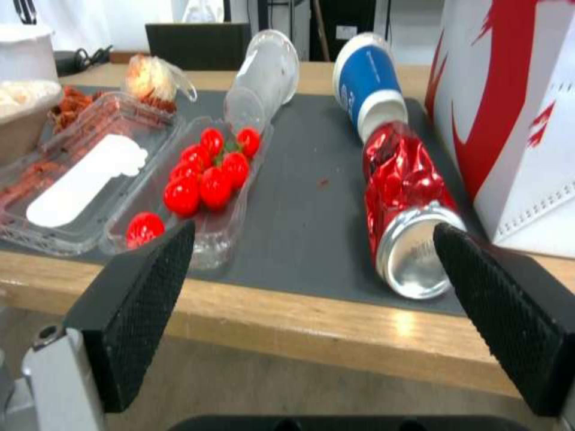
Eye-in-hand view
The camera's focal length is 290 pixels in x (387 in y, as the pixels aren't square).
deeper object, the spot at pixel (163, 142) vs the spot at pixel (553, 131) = the spot at pixel (163, 142)
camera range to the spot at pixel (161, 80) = 49 centimetres
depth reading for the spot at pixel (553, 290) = 8 centimetres
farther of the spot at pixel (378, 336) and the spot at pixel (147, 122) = the spot at pixel (147, 122)
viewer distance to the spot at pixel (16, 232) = 21 centimetres
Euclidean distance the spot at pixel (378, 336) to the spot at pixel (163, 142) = 28 centimetres
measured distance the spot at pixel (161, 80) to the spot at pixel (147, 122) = 15 centimetres
